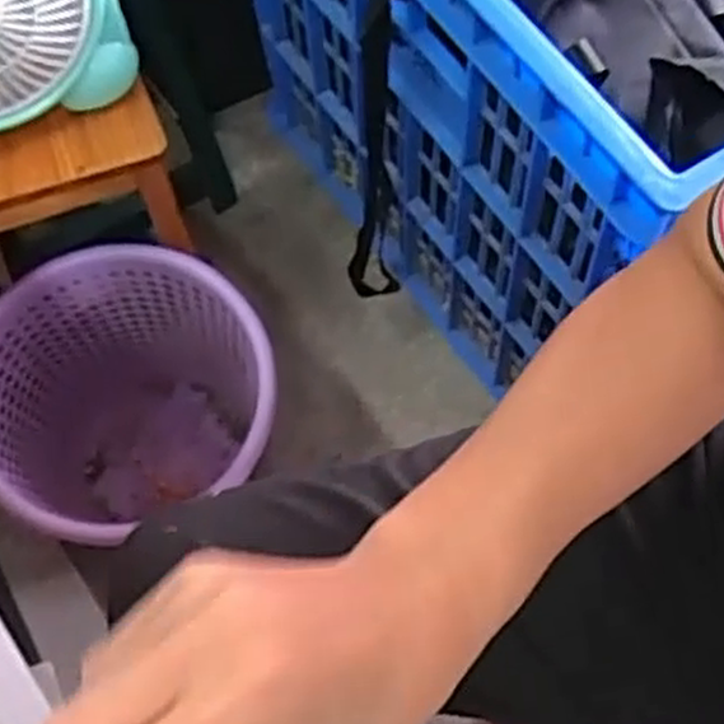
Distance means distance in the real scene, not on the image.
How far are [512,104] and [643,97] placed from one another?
10.5 centimetres

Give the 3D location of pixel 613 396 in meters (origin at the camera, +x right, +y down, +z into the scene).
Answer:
(0.091, 0.012, 0.355)

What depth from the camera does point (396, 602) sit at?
0.29 m

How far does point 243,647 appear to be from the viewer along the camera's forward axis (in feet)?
0.81

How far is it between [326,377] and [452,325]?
0.570 feet

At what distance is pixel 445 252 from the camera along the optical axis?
1022mm

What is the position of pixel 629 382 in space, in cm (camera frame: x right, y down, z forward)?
(9.8, 0.7, 36.1)

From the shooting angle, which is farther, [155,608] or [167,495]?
[167,495]

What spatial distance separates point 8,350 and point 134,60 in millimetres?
293

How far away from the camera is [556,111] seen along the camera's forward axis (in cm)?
69.4

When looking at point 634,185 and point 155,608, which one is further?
point 634,185

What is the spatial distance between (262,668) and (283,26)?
3.139ft

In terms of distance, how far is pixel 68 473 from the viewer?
3.647 ft

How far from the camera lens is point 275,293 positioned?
50.50 inches

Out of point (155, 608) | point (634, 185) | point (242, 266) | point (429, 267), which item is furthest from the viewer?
point (242, 266)

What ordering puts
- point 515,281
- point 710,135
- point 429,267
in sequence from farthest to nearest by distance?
point 429,267 → point 515,281 → point 710,135

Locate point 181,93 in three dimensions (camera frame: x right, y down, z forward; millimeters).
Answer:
(-227, -338, 1304)

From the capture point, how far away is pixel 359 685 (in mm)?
262

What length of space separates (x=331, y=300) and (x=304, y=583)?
102.4 centimetres

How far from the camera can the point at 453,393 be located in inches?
47.27

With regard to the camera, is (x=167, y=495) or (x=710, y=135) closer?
(x=710, y=135)

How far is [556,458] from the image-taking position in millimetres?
349

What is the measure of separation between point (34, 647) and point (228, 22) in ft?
2.61
